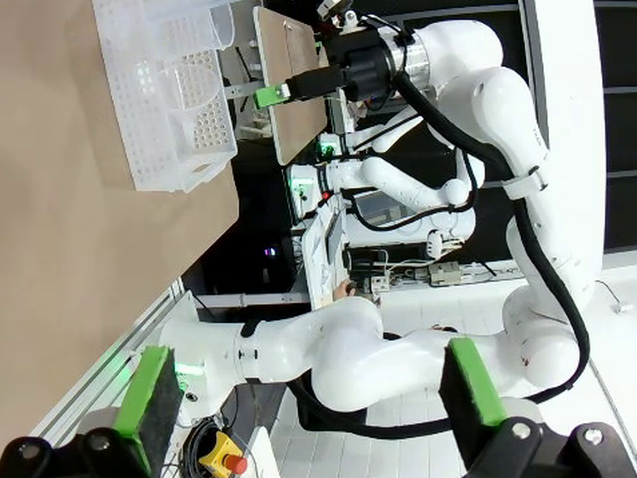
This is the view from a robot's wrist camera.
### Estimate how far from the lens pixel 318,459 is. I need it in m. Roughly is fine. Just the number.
2.94

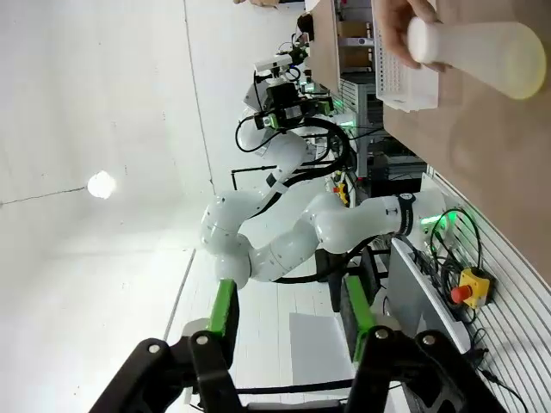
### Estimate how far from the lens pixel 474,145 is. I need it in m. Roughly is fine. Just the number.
0.46

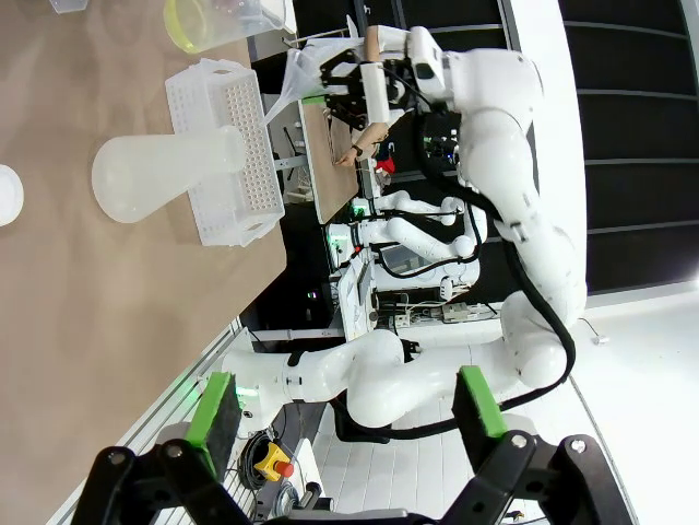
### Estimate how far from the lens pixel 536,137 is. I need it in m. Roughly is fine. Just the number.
3.88

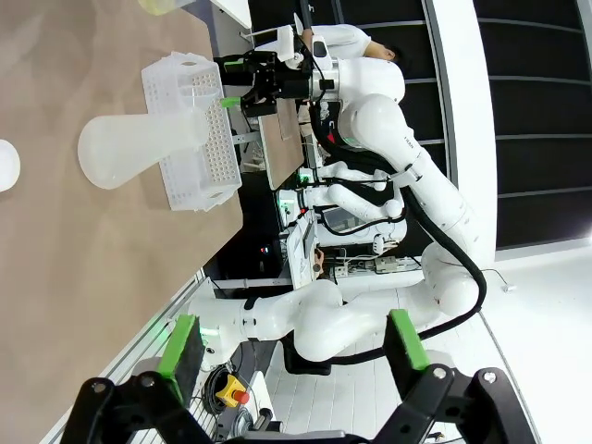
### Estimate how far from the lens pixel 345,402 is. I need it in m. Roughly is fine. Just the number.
2.70

